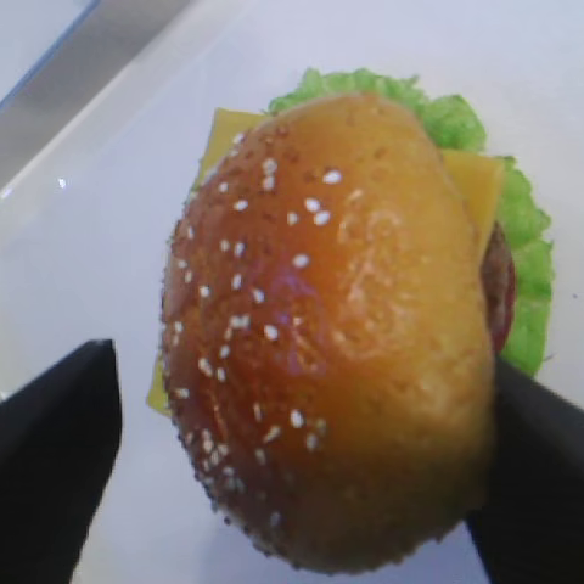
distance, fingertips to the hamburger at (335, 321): 1.7 inches
